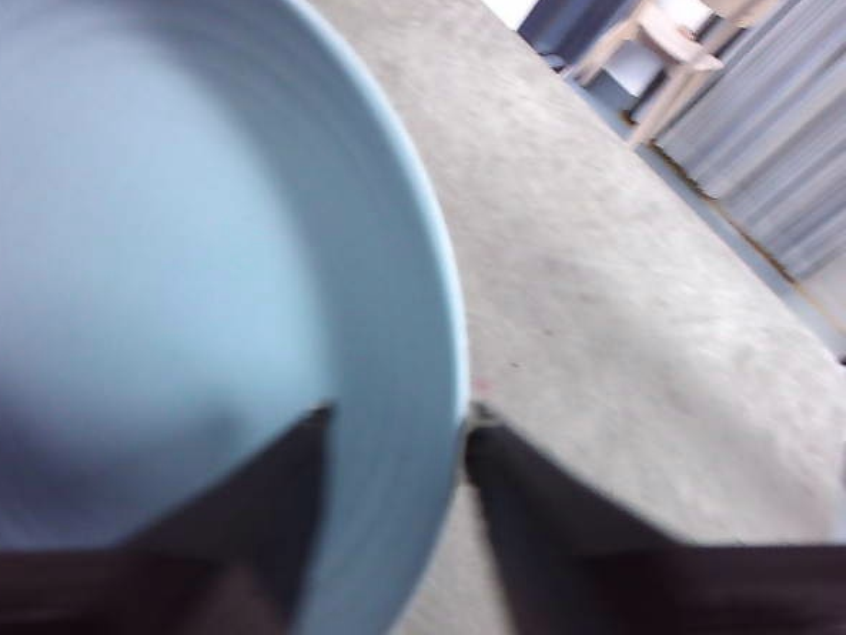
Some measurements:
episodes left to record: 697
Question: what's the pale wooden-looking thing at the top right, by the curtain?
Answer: a chair

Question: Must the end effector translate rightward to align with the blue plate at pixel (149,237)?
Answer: no

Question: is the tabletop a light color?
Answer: Yes, the tabletop is a light grey.

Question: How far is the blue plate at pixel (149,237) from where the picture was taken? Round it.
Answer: about 17 cm

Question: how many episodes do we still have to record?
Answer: There are 697 episodes left to record.

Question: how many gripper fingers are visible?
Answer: Two gripper fingers are visible.

